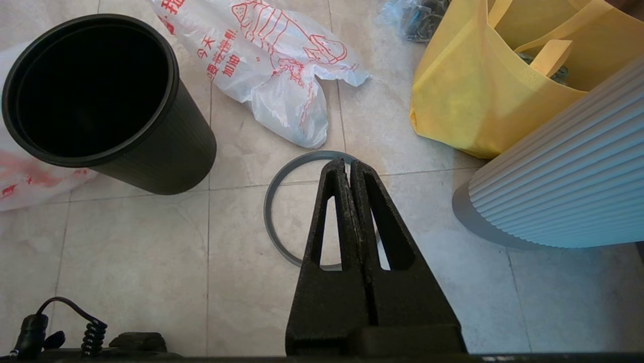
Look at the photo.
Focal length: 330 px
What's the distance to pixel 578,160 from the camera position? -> about 374 mm
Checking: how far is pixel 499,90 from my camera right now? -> about 491 mm
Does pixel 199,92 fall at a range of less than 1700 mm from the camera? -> yep
